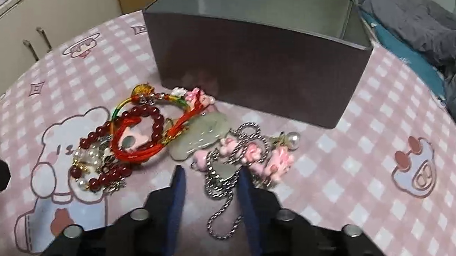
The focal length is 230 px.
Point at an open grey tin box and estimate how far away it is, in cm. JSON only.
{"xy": [248, 68], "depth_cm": 13.4}
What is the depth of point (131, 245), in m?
0.06
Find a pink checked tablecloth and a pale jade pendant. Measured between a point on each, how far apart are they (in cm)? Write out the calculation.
Pink checked tablecloth: pixel (358, 171), depth: about 12.2 cm
Pale jade pendant: pixel (200, 134), depth: about 14.2 cm
Gap across the image: about 10.5 cm
Depth gap = 14.2 - 12.2 = 2.0 cm
Straight-line distance = sqrt(gap across the image^2 + depth gap^2) = sqrt(10.5^2 + 2.0^2) = 10.7 cm
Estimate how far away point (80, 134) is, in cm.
15.4
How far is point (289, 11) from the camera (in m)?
0.18
